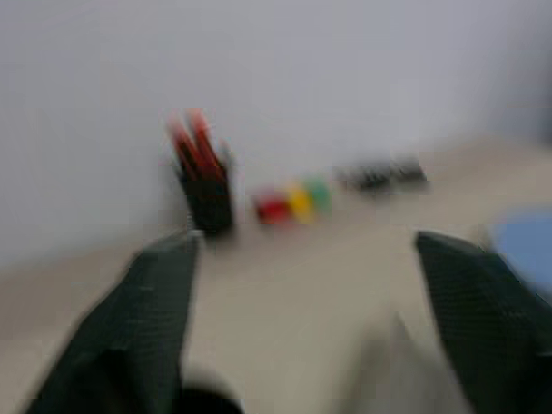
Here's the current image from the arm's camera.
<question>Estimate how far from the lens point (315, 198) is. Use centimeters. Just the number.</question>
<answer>63.7</answer>
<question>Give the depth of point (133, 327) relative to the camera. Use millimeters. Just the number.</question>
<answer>62</answer>
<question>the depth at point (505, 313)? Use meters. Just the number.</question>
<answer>0.063</answer>
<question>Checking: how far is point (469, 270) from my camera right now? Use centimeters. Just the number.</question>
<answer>7.5</answer>
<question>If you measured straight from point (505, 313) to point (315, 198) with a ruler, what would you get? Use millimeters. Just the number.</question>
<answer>576</answer>
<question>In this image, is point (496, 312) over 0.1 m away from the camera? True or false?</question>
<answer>false</answer>
